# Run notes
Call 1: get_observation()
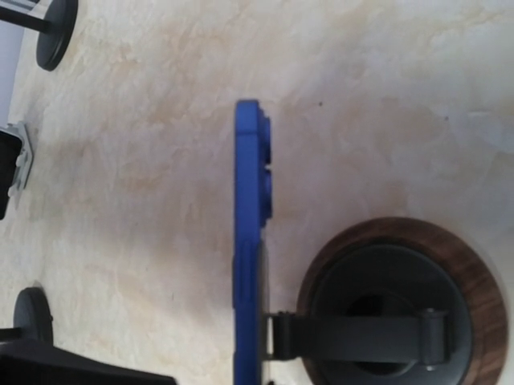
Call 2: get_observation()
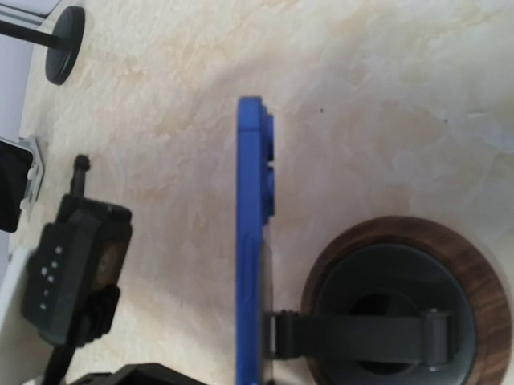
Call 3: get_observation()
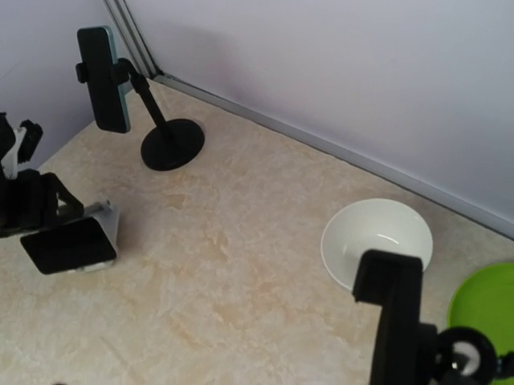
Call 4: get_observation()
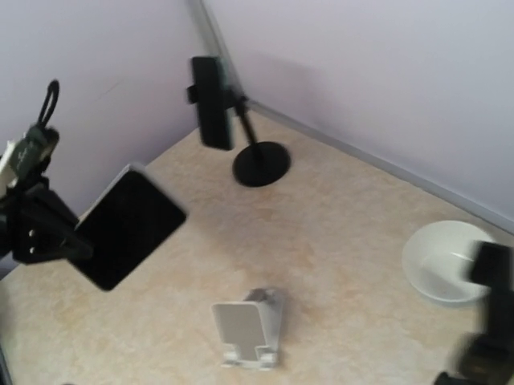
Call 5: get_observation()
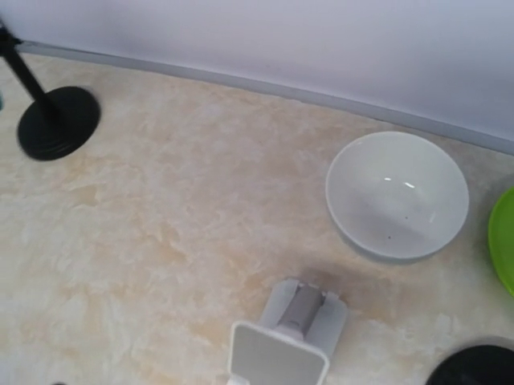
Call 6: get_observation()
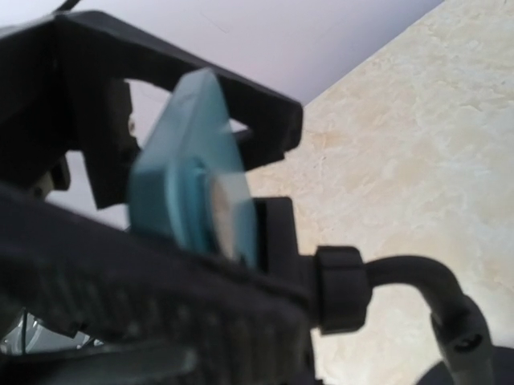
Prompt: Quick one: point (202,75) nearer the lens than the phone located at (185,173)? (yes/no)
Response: No

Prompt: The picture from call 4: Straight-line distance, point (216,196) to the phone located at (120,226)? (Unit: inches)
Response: About 15.5 inches

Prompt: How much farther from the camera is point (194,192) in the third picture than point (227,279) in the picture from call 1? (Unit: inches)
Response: 15.1 inches

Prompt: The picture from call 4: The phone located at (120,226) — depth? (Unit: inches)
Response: About 14.5 inches

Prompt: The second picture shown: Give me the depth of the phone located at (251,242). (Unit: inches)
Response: About 4.4 inches

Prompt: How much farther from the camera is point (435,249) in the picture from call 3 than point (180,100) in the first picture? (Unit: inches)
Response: 7.2 inches

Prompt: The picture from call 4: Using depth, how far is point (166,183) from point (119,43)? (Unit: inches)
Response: About 11.9 inches

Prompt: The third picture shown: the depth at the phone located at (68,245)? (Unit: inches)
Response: About 20.2 inches

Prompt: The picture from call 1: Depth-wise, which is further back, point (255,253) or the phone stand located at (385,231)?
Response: The phone stand located at (385,231)

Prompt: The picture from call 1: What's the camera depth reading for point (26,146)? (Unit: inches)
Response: About 20.3 inches

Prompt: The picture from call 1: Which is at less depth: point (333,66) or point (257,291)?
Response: Point (257,291)

